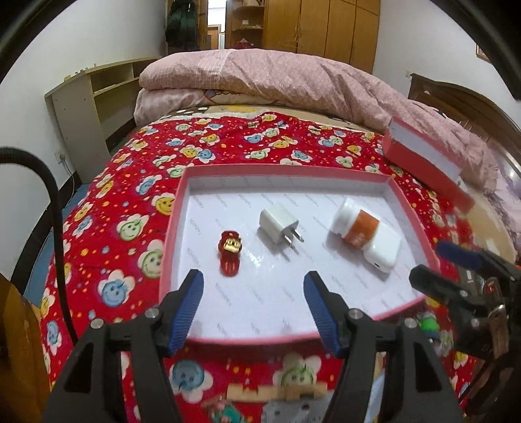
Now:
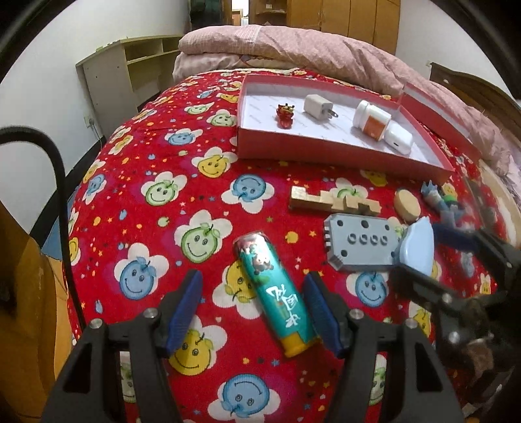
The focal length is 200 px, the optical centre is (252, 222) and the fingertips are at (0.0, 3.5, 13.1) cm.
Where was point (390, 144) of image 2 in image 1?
[370, 262]
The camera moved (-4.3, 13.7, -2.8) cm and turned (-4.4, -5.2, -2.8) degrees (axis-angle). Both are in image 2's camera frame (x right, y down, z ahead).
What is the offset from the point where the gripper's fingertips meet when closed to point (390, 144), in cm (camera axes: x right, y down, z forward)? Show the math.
Same point in image 1: (370, 262)
Lens distortion: too large to triangulate
Estimated depth ≈ 20.0 cm
Right of the camera ≈ 18.0 cm
Down from the camera ≈ -10.2 cm
From the fingertips = (right, down, depth) - fingertips = (18.0, -10.2, 20.0) - (0.0, 3.5, 13.1) = (18.0, -13.7, 6.9) cm
If I closed now, would that point be between the fingertips? no
